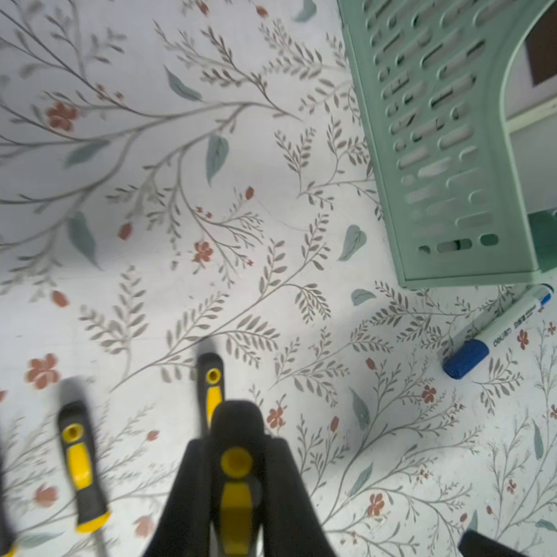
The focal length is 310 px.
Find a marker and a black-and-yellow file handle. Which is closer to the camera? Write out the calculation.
Marker: pixel (491, 337), depth ≈ 25.8 cm
Black-and-yellow file handle: pixel (74, 426), depth ≈ 15.4 cm
Comparison: 15.4 < 25.8
Answer: black-and-yellow file handle
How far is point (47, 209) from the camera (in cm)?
17.0
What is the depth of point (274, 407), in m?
0.20
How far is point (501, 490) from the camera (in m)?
0.27
